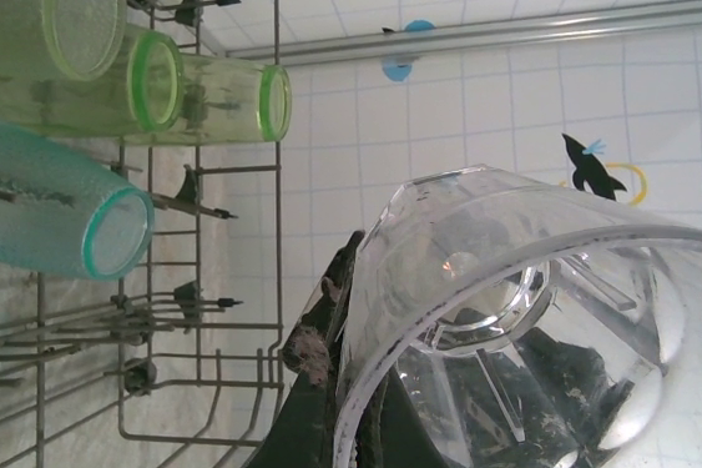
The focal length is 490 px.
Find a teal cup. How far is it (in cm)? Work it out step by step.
Position in the image: (54, 221)
Opposite edges: (15, 266), (63, 145)
Size in pixels = sqrt((63 - 15)^2 + (266 - 145)^2) = 130 px
True size: about 6.9 cm
Distance from the camera = focal length * true size / size in pixels = 490 * 6.9 / 130 = 26.0 cm
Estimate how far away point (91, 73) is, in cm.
21.7
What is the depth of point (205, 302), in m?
0.474
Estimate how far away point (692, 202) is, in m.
0.709
